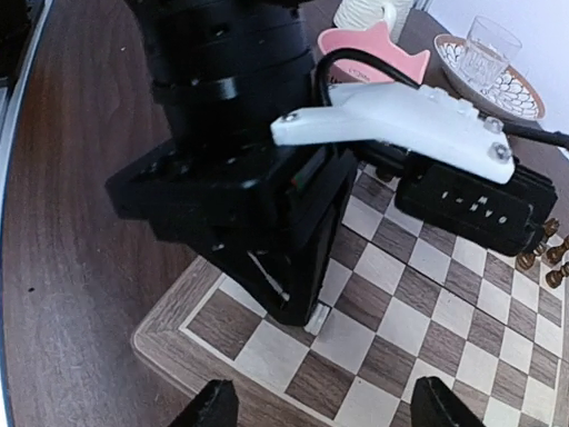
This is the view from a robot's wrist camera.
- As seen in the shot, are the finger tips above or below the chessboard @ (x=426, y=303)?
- Below.
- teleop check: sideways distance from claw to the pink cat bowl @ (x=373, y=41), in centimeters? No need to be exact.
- Right by 7 cm.
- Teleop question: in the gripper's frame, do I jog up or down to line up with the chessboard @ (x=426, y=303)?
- Down.
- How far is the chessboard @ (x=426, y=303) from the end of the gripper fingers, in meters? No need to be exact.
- 0.16 m.
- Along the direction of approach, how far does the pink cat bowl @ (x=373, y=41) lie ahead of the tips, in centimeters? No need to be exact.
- 42 cm.
